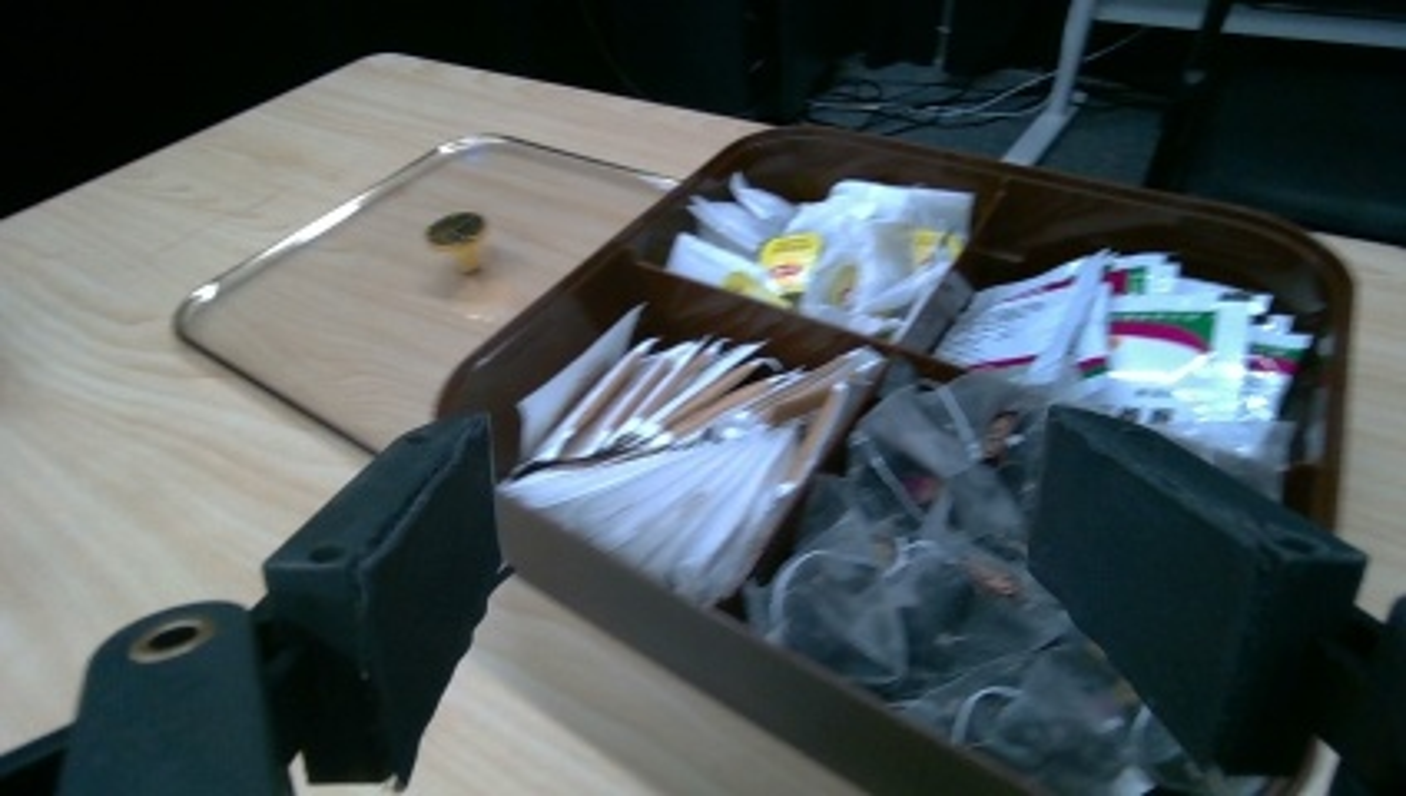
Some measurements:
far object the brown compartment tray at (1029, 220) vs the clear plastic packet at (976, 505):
The brown compartment tray.
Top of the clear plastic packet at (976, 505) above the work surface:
4 cm.
